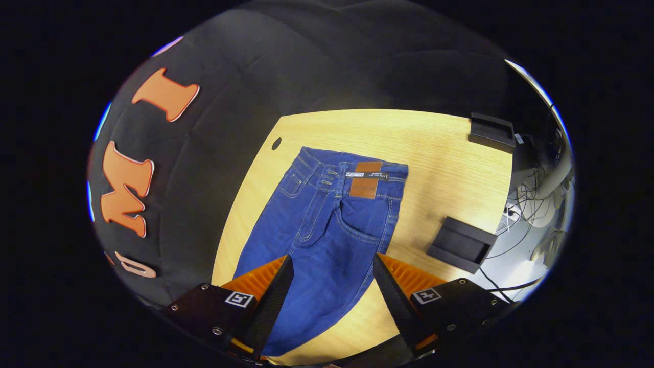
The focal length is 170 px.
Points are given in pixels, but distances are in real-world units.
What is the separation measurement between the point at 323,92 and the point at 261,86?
11.37 inches

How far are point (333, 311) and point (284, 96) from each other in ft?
2.88

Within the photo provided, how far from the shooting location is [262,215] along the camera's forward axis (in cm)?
43.0

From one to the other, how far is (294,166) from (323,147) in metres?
0.09

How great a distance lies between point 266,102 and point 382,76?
525 mm

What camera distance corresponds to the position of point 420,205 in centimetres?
19.5

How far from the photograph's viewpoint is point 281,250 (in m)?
0.32

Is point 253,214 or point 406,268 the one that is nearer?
point 406,268

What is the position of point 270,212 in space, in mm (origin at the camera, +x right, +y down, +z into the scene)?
(-146, 70, 402)

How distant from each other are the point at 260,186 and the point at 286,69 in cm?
58.0

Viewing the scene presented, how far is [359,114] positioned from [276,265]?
1.224 ft

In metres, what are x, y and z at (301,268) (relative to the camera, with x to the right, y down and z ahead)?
(-0.047, 0.163, 0.263)

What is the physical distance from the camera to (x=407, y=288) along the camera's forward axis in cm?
7.6

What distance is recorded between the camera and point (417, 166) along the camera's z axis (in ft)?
0.72

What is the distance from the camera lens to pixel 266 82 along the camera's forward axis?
55.5 cm

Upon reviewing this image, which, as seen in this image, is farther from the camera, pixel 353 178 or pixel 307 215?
pixel 307 215

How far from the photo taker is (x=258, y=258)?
0.36 meters

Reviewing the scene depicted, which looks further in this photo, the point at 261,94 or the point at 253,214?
the point at 261,94

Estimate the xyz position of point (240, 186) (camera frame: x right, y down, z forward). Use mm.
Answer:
(-415, -14, 708)

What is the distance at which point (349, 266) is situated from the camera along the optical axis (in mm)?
206

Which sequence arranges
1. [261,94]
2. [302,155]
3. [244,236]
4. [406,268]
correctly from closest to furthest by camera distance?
[406,268], [302,155], [244,236], [261,94]

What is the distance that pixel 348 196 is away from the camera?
239 mm

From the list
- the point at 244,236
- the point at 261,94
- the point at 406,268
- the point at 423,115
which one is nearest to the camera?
the point at 406,268
